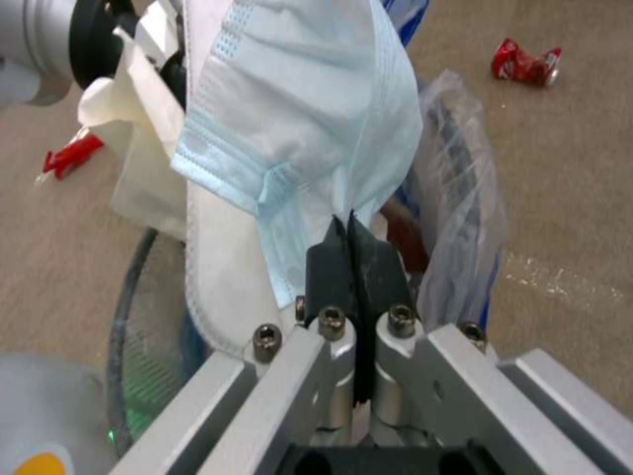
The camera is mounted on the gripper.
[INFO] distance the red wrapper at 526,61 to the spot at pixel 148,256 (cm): 74
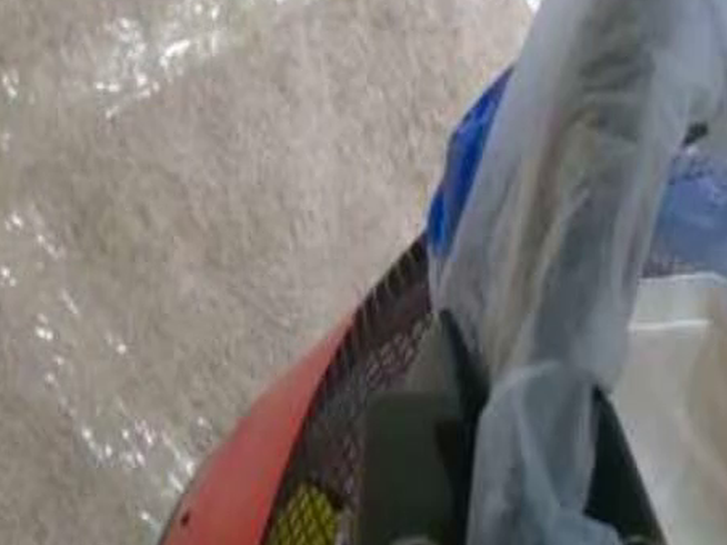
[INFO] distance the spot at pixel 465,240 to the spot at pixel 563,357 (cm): 4
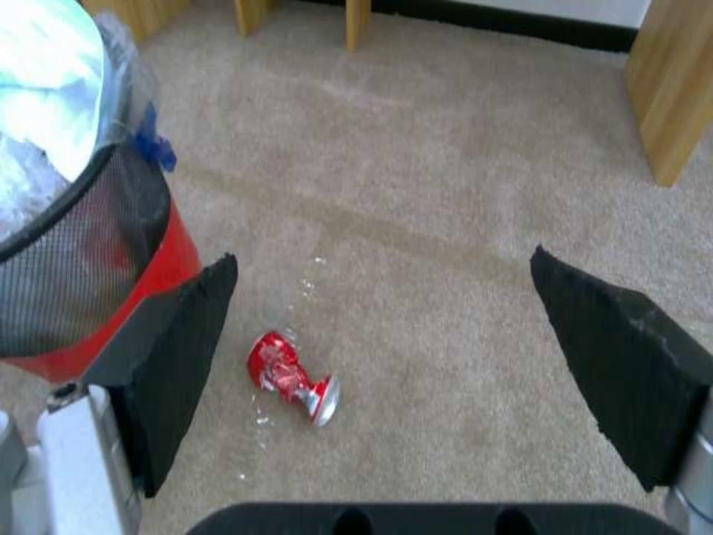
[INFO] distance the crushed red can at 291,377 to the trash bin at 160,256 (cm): 18
